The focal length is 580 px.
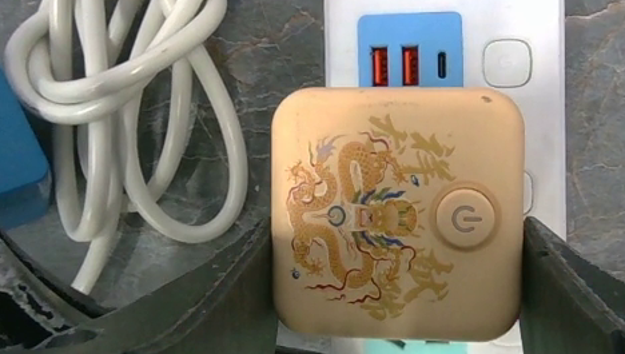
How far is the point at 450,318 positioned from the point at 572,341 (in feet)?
0.110

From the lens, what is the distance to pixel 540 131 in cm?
17.7

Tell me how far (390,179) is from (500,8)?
87 mm

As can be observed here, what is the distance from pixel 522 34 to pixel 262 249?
10.9 centimetres

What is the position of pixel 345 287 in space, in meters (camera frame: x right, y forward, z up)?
(0.008, 0.127, -0.024)

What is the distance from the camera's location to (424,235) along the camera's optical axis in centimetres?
12.3

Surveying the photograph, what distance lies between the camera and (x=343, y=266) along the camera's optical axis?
0.127 meters

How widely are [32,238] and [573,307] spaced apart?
223mm

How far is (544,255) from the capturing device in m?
0.111

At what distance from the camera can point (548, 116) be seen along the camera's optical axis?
17.6 centimetres

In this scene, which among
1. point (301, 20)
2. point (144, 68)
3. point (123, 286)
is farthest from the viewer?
point (123, 286)

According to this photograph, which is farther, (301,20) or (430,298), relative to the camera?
(301,20)

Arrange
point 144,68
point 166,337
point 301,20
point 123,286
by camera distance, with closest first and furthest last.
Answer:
point 166,337, point 144,68, point 301,20, point 123,286

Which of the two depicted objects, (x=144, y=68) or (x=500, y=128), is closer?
(x=500, y=128)

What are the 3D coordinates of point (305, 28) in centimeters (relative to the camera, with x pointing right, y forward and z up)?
(-0.2, 22.3, 5.7)

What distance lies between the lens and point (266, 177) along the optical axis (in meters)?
0.230

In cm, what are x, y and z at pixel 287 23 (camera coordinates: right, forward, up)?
(-0.9, 22.4, 5.9)

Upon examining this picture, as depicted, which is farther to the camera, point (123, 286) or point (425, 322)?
point (123, 286)

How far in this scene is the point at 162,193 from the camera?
229mm

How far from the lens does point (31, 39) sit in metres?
0.219

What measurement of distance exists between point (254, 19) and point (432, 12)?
7.6 centimetres

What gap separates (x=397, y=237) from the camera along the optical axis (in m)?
0.124

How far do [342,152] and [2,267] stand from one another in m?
0.069
